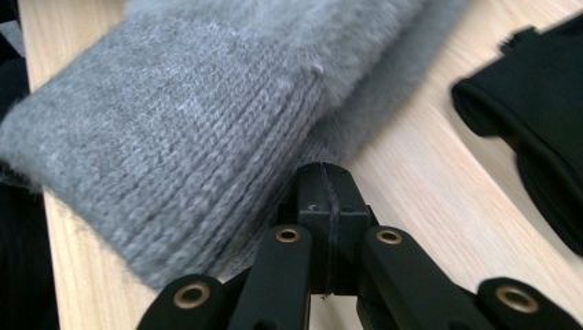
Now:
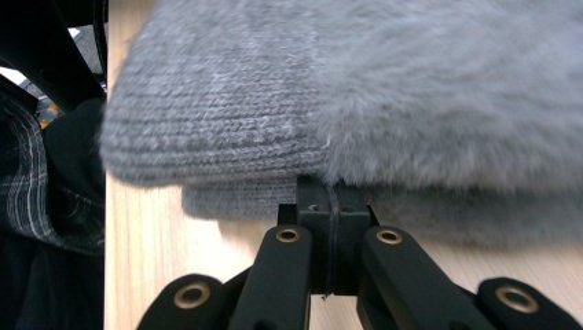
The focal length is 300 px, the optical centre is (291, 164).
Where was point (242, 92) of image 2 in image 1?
moved
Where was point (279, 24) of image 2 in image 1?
out of view
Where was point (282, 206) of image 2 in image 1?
on the gripper
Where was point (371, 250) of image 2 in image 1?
on the gripper
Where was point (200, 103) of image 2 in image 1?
moved
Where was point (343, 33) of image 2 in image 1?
out of view
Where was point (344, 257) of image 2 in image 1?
on the gripper
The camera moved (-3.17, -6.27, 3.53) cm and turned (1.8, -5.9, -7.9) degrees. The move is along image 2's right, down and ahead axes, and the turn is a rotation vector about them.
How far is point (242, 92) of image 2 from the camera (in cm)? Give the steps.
Same point in image 1: it moved, so can't triangulate
Depth ≈ 8.5 cm
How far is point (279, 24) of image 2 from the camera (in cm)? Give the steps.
Same point in image 1: out of view, so can't triangulate
Depth ≈ 10.2 cm
